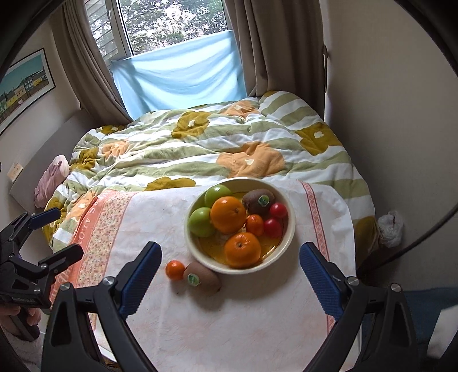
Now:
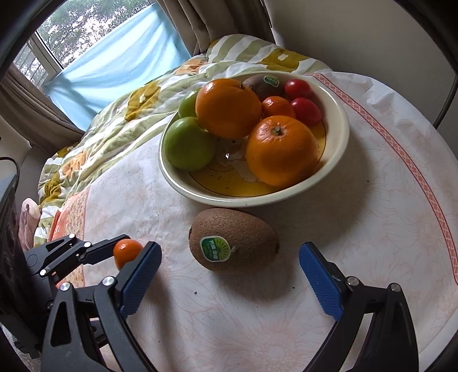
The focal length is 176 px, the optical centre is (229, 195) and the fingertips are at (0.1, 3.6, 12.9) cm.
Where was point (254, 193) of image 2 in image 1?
[223, 262]
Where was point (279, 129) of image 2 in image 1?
[240, 244]
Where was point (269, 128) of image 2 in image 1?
[237, 240]
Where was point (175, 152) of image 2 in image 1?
[193, 226]
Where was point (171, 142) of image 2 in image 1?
[193, 220]
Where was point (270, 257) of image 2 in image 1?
[214, 292]
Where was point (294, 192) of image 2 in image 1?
[234, 273]
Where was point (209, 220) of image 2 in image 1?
[196, 268]
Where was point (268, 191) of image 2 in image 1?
[227, 265]
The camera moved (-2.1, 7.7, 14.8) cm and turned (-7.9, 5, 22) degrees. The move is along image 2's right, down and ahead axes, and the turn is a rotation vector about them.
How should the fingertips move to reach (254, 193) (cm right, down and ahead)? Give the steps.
Same point in image 1: (223, 262)
Lens distortion: too large to triangulate
Depth ≈ 15.0 cm
Right of the camera = (x - centre x) · depth / focal length = (254 - 229) · 15.0 / 176 = 2.1 cm
Down from the camera = (y - centre y) · depth / focal length = (193 - 195) · 15.0 / 176 = -0.2 cm
From the fingertips = (right, down, depth) - fingertips = (2.1, -0.2, 15.0) - (0.1, 3.6, 12.9) = (2.0, -3.8, 2.1) cm
Is that point where the fingertips would close? no
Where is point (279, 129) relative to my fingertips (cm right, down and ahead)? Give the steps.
Same point in image 1: (240, 244)
Lens distortion: small
Without the rotation = (240, 244) rotated by (7.9, -5, -22) degrees = (237, 215)
Disparity in y = 215 - 129 = 86 px
Pixels from centre = 215 - 195 = 20 px
Depth = (focal length · move down - pixels from centre · move ahead) / disparity = (176 · 7.7 - 20 · 14.8) / 86 = (1355.2 - 296) / 86 = 1059.2 / 86 = 12.3 cm
Right of the camera ≈ 3.8 cm
Down from the camera ≈ -5.0 cm
From the fingertips = (right, down, depth) - fingertips = (3.8, -5.0, 12.3) - (0.1, 3.6, 12.9) = (3.7, -8.6, -0.6) cm
Is that point where the fingertips would close? no
